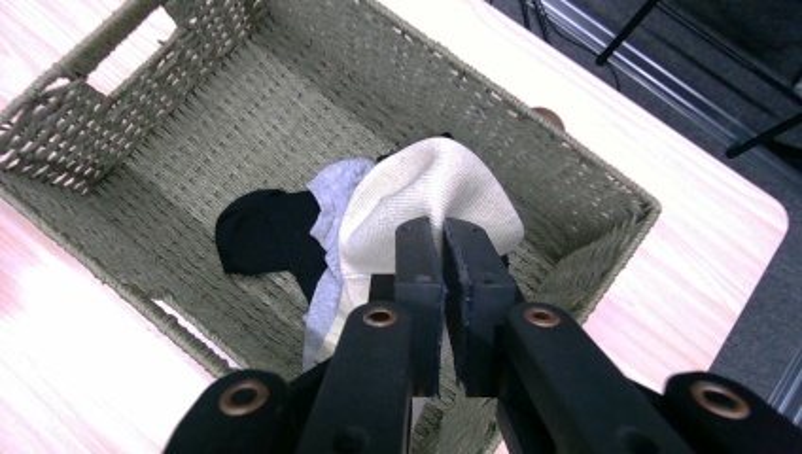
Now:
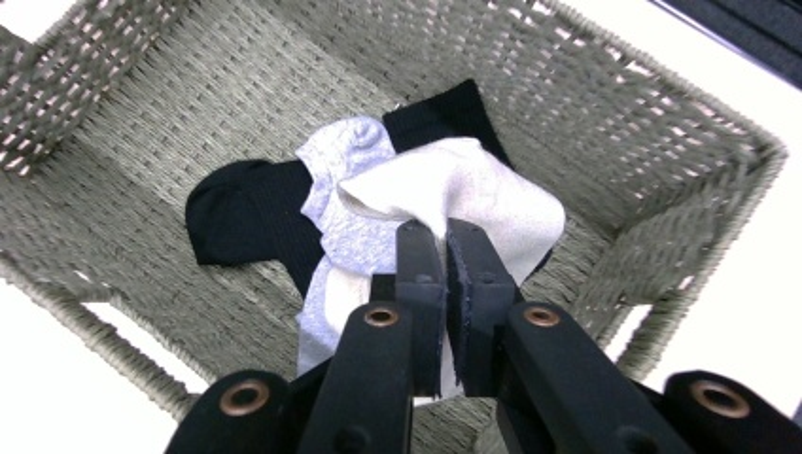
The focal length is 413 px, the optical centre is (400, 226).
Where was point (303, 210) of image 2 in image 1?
[311, 232]
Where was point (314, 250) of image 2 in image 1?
[319, 265]
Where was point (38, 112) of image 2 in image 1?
[102, 146]
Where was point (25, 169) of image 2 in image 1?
[85, 190]
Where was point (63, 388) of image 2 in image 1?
[107, 370]
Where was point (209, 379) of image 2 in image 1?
[238, 361]
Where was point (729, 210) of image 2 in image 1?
[621, 247]
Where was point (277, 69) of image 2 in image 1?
[292, 115]
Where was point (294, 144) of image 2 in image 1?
[304, 178]
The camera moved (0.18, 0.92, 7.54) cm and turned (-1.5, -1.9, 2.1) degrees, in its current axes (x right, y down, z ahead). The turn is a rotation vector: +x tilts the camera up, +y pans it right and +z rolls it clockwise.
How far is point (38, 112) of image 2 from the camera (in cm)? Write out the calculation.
In image 1: (102, 146)
Lens distortion: small
Corrected for the turn = (102, 146) rotated by (1.5, 1.9, -2.1) degrees = (118, 147)
Disparity in x = 118 - 38 = 80 px
Pixels from centre = 118 - 400 = -282 px
Depth = (focal length * move right - pixels from centre * move ahead) / disparity = (413 * 0.18 - (-282) * 7.54) / 80 = (74.34 - (-2126.28)) / 80 = 2200.62 / 80 = 27.5 cm
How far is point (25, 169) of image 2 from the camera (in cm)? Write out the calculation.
In image 1: (85, 190)
Lens distortion: small
Corrected for the turn = (85, 190) rotated by (1.5, 1.9, -2.1) degrees = (104, 191)
Disparity in x = 104 - 25 = 79 px
Pixels from centre = 104 - 400 = -296 px
Depth = (focal length * move right - pixels from centre * move ahead) / disparity = (413 * 0.18 - (-296) * 7.54) / 79 = (74.34 - (-2231.84)) / 79 = 2306.18 / 79 = 29.2 cm
